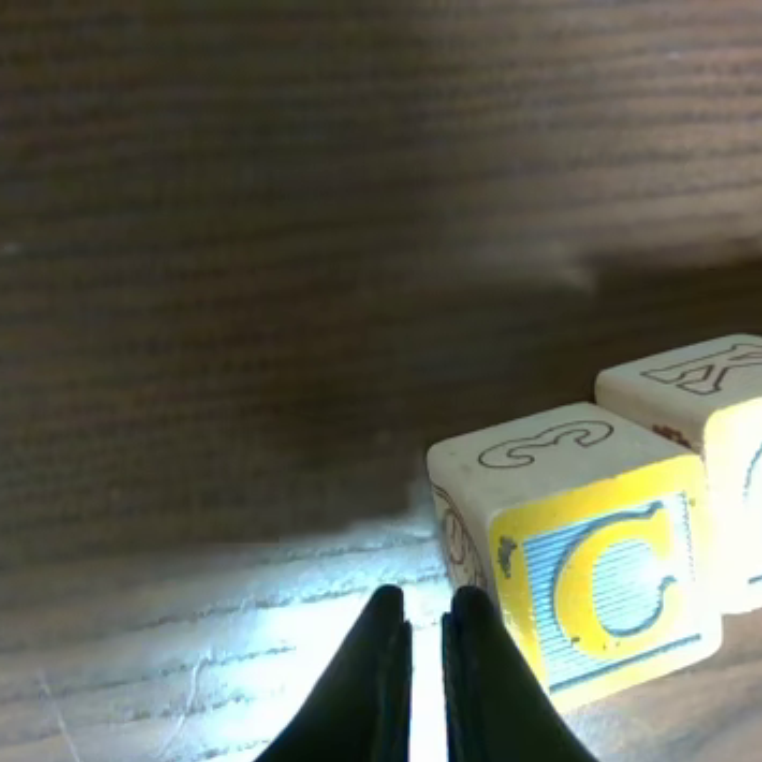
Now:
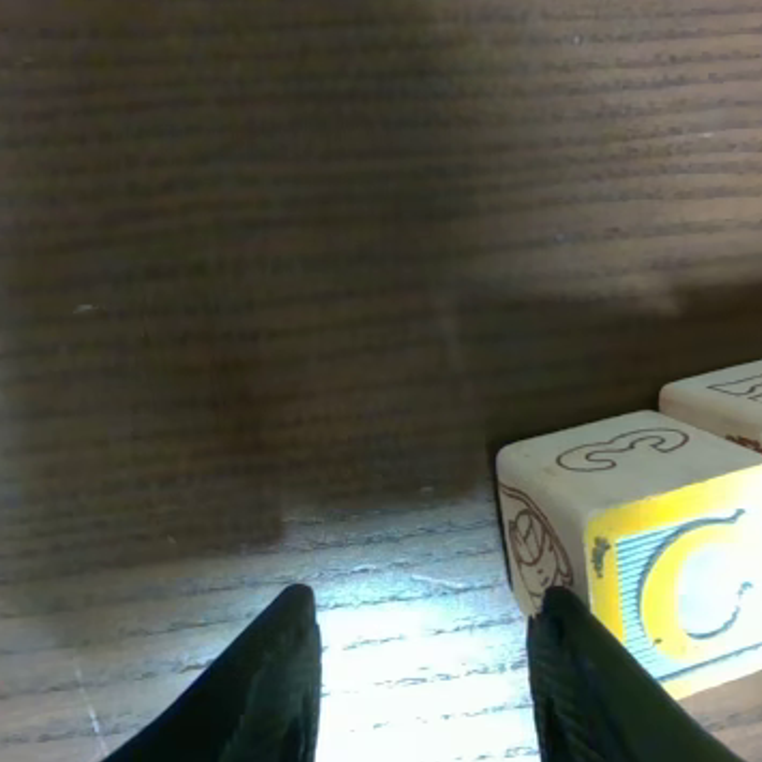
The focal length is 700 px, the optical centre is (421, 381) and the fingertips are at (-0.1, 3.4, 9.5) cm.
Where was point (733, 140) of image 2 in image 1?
[701, 61]
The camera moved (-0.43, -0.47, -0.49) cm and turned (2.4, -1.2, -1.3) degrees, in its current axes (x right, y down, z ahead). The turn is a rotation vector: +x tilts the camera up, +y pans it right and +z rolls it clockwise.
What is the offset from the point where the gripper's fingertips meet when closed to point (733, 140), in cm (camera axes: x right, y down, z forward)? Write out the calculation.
Match in image 1: (701, 61)
Lens distortion: small
Corrected for the turn = (701, 61) rotated by (-2.4, 1.2, 1.3) degrees = (720, 100)
Disparity in y = 100 - 140 = -40 px
Pixels from centre = 100 - 381 = -281 px
Depth = (focal length * move down - pixels from centre * move ahead) / disparity = (700 * (-0.47) - (-281) * (-0.49)) / (-40) = (-329 - 137.69) / (-40) = -466.69 / (-40) = 11.7 cm
Right of the camera = (x - centre x) * depth / focal length = (733 - 421) * 11.7 / 700 = 5.2 cm
Down from the camera = (y - centre y) * depth / focal length = (140 - 381) * 11.7 / 700 = -4.0 cm
From the fingertips = (right, down, depth) - fingertips = (5.2, -4.0, 11.7) - (-0.1, 3.4, 9.5) = (5.3, -7.4, 2.2) cm
Would closing now pinch that exact spot? no
